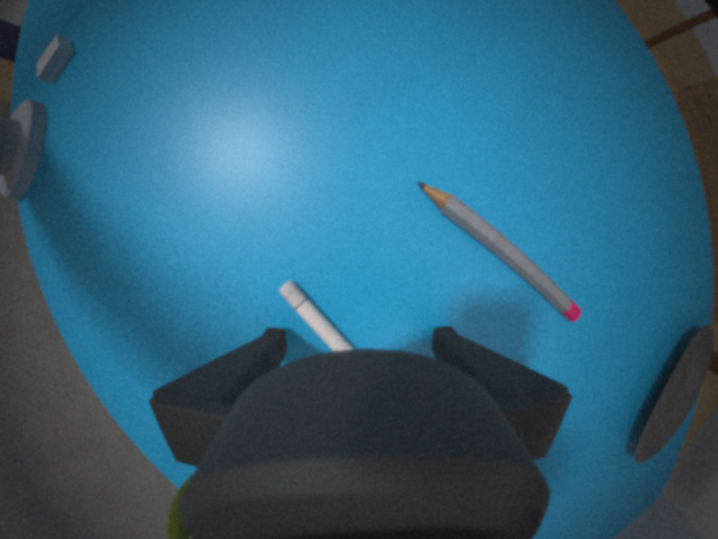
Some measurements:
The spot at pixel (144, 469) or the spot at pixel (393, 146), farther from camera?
It's the spot at pixel (144, 469).

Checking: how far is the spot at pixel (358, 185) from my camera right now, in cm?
11.7 cm.

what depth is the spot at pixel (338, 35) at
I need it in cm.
That's 10.5 cm.

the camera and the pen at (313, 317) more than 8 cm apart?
yes

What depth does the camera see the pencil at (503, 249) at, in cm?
The camera is 11.3 cm from the pencil at (503, 249).

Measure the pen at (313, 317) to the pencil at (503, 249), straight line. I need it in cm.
Roughly 8.9 cm.

